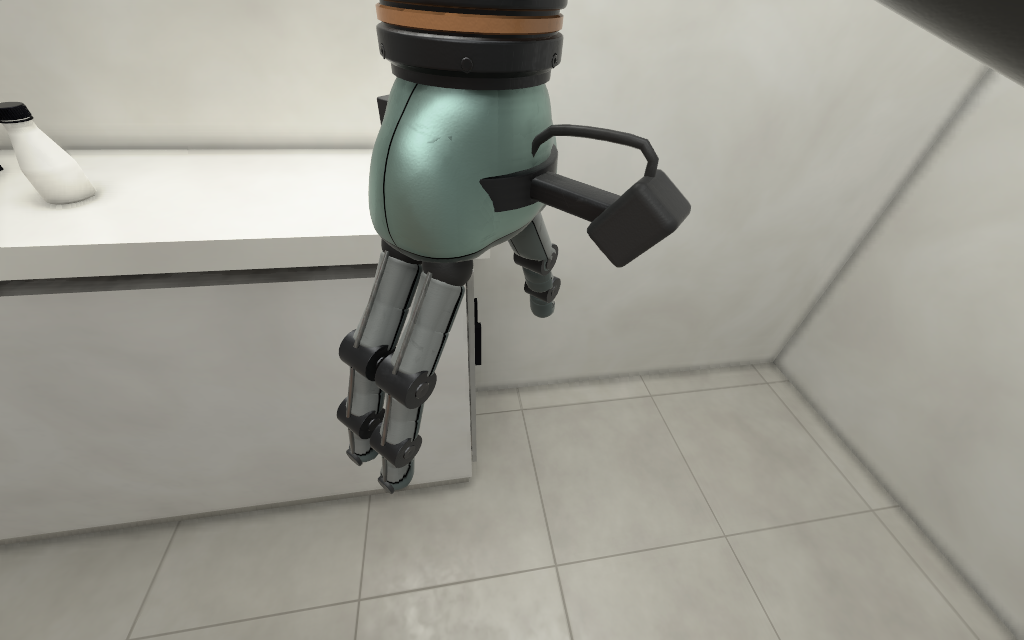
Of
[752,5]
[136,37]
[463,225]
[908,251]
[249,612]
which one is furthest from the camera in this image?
[908,251]

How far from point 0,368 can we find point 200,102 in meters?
0.561

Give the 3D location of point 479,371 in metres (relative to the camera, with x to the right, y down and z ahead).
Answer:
(-0.115, 0.182, 1.375)

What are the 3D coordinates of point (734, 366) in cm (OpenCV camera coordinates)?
(92.4, 19.3, 161.3)

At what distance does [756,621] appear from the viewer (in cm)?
96.3

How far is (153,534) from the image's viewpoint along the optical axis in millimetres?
1038

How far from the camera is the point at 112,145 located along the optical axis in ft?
2.479

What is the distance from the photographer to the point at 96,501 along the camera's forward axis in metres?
0.928

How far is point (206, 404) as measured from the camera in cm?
77.4

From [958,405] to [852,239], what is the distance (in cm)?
53.9

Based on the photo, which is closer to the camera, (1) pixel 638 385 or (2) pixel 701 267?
(2) pixel 701 267

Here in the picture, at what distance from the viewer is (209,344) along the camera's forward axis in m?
0.678

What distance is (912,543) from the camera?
112.2 centimetres

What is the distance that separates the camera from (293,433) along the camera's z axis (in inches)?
34.62

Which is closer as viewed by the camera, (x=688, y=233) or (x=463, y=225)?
(x=463, y=225)

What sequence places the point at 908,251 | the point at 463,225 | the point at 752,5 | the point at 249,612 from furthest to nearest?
1. the point at 908,251
2. the point at 249,612
3. the point at 752,5
4. the point at 463,225

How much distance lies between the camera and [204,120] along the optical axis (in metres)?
0.753

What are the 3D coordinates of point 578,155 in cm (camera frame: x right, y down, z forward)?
(15.7, -38.9, 91.9)

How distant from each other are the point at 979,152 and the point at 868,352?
60.0cm

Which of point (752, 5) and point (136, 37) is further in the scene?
point (752, 5)

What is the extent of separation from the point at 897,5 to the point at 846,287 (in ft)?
5.379

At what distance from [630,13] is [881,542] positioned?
1.535 meters

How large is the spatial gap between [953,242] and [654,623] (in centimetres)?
125.8
